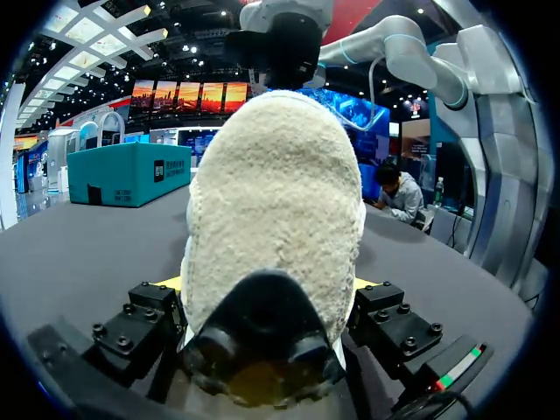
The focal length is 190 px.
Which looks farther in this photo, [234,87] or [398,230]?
[234,87]

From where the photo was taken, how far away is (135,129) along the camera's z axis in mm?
3771

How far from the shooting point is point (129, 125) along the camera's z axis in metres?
3.67

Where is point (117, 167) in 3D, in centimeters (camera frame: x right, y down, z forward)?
(-33.8, -9.1, 28.5)

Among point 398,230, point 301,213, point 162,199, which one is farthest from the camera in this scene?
point 162,199

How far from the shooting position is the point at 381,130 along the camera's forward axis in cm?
251.1

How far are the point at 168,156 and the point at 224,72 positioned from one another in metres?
5.12

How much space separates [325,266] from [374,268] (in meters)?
0.17

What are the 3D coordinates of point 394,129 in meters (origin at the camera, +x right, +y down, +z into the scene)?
(3.130, -2.086, 3.776)

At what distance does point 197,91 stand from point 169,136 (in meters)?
1.44

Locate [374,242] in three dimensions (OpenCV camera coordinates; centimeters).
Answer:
(15.0, 5.0, 24.7)

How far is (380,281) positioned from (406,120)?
508.9cm

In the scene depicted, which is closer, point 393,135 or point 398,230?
point 398,230

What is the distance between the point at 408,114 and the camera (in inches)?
129.23

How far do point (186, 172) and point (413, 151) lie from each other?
179.84 inches

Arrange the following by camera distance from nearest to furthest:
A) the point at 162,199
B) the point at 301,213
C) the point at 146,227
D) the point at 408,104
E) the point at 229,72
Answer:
1. the point at 301,213
2. the point at 146,227
3. the point at 162,199
4. the point at 408,104
5. the point at 229,72

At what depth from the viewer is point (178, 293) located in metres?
0.07

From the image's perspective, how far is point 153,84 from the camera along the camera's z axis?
11.616ft

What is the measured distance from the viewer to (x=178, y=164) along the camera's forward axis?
20.23 inches

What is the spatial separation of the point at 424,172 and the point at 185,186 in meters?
2.70

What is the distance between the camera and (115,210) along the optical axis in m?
0.28

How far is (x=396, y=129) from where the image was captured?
3693 mm

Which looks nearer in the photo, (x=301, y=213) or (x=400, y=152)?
(x=301, y=213)
